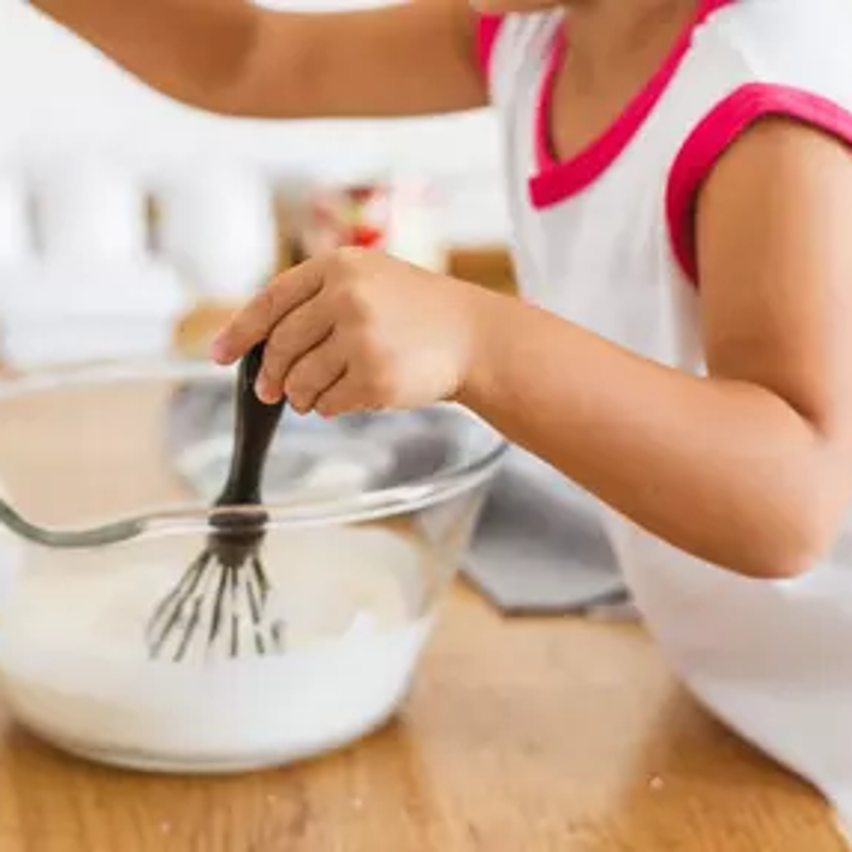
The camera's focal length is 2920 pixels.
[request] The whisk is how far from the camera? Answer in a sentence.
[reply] Its depth is about 44.0 in.
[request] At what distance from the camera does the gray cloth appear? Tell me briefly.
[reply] About 52.3 in.
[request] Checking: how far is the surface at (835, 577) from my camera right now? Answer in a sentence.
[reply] I'd estimate 43.8 in.
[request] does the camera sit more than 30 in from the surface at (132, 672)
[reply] Yep.
